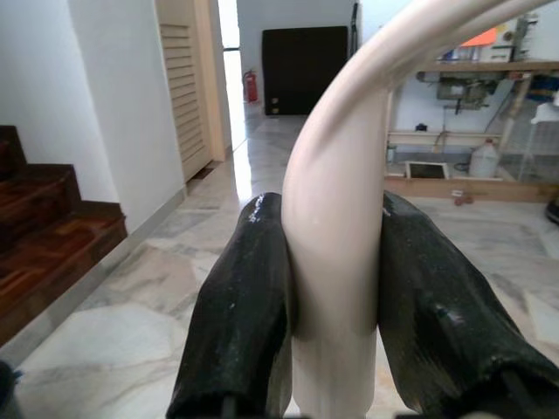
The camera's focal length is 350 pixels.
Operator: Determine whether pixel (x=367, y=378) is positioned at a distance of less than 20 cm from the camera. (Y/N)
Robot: Y
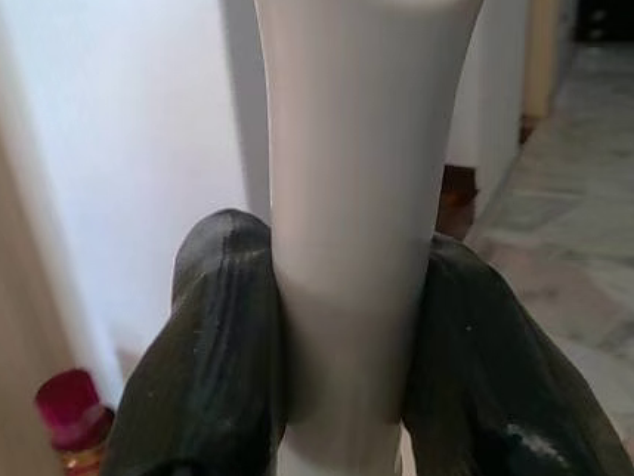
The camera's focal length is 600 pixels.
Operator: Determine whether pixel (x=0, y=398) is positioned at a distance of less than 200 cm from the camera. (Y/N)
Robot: Y
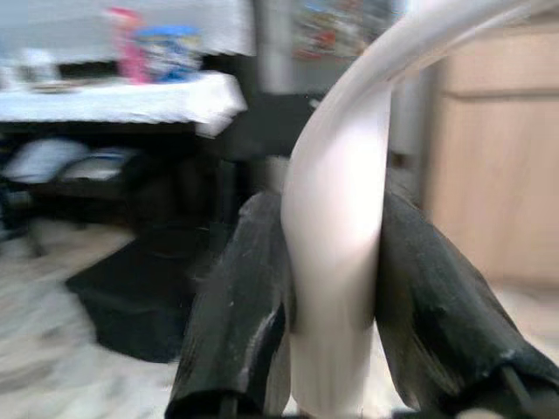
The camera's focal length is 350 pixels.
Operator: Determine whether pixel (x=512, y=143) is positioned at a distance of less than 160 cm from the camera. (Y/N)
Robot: Y
